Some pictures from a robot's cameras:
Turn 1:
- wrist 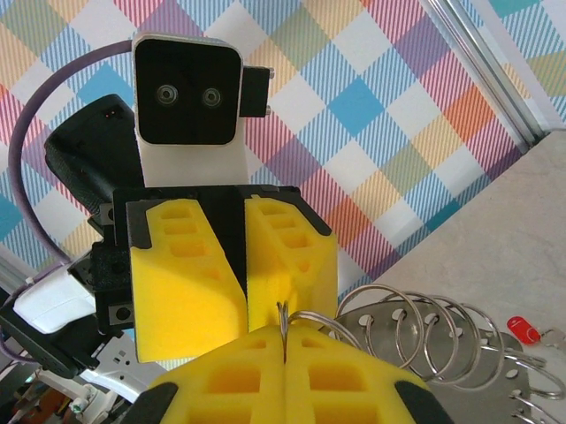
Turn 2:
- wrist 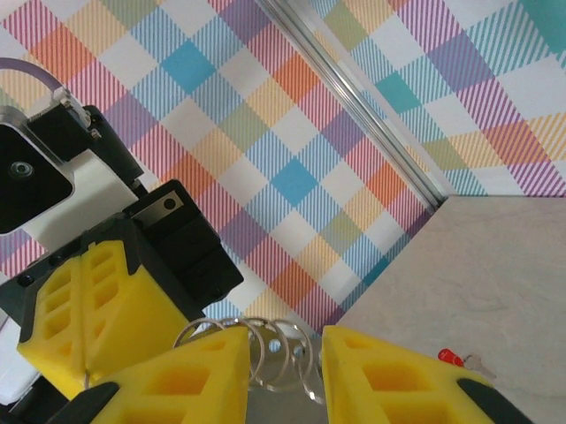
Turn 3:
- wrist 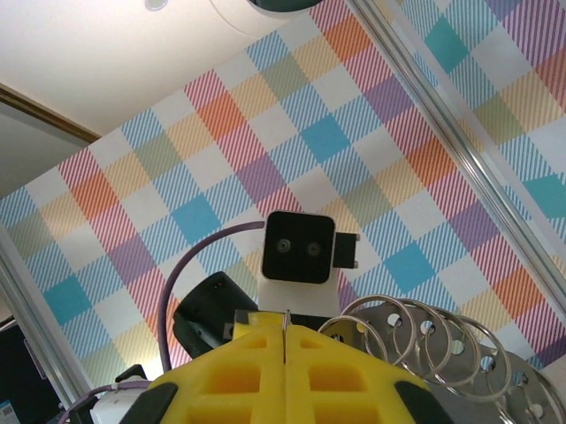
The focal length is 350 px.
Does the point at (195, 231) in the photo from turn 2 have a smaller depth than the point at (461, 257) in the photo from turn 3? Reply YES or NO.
YES
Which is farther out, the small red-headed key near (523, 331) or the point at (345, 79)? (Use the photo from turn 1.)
the point at (345, 79)
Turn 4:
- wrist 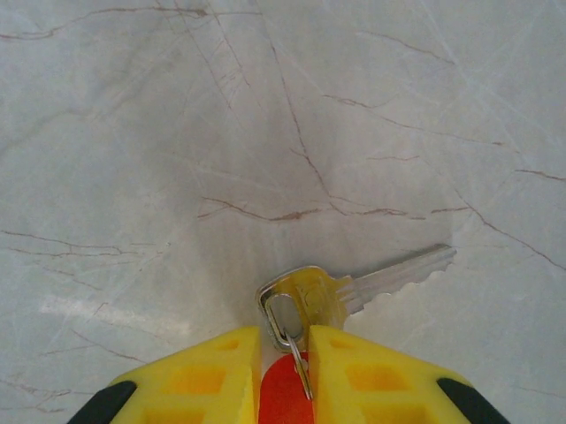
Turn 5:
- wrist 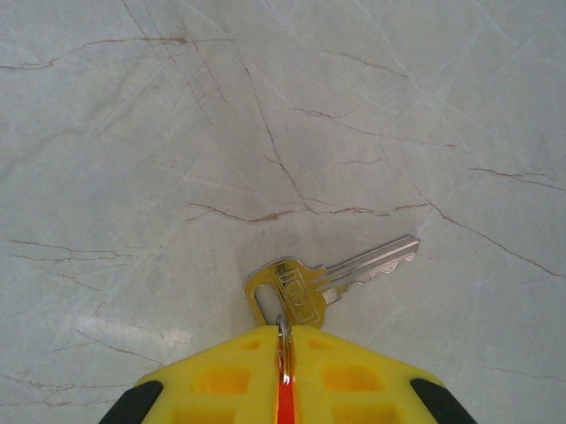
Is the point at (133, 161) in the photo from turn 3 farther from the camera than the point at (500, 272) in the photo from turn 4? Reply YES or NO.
YES
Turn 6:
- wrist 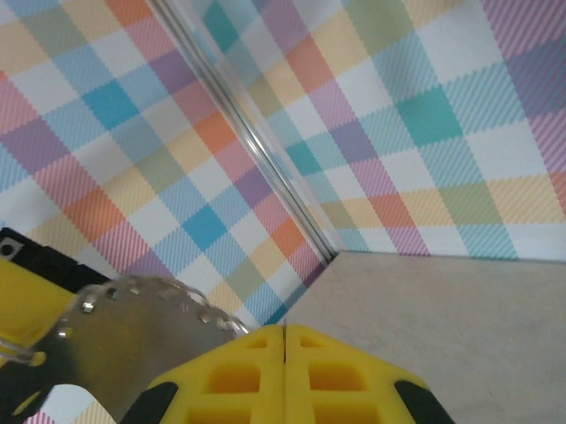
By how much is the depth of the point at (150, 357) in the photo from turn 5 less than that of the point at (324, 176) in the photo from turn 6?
744 mm
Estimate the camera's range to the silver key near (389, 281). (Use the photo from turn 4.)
about 92 mm
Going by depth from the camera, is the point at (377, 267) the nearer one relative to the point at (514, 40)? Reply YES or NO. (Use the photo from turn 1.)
NO
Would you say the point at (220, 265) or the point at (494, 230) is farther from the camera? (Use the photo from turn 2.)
the point at (494, 230)
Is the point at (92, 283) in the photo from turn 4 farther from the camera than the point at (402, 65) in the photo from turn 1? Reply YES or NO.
NO
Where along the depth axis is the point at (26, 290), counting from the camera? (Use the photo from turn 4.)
about 91 mm
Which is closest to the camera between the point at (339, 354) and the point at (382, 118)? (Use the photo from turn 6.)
the point at (339, 354)
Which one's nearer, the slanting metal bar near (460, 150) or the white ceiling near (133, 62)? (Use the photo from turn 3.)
the slanting metal bar
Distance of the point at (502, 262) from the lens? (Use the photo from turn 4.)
about 92 mm
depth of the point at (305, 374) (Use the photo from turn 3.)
about 67 mm
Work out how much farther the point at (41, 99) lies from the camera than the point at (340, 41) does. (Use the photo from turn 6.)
about 115 mm
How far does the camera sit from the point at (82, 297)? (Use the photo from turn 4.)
about 92 mm
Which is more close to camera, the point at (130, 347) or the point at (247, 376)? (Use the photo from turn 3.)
the point at (247, 376)
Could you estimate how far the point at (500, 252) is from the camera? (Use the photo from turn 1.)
about 554 mm
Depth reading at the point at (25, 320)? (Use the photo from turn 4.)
about 93 mm
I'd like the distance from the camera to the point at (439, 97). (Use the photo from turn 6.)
about 529 mm
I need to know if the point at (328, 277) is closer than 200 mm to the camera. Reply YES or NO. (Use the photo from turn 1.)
YES
